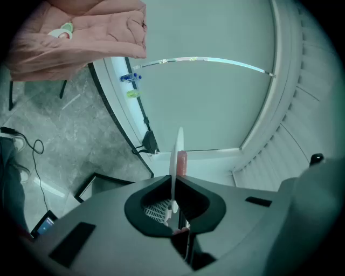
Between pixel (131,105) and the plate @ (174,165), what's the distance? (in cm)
117.0

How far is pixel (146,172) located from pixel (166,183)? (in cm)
246.0

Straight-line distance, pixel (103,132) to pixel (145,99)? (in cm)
75.8

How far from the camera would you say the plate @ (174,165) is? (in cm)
9.9

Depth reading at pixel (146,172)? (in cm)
221.0

